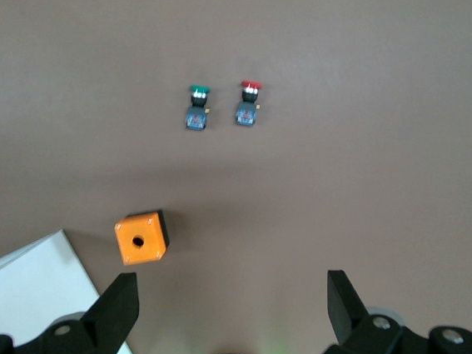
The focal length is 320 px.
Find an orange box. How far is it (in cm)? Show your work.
Pixel: (141, 236)
Endpoints: (117, 241), (167, 233)
Apparent span = sqrt((167 - 117)^2 + (241 - 233)^2) = 51 px
True span ≈ 9.0 cm
Distance from the camera = focal length * true span / apparent span = 320 * 9.0 / 51 = 56.5 cm
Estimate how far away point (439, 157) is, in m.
0.626
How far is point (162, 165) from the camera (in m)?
0.632
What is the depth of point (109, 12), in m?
0.587
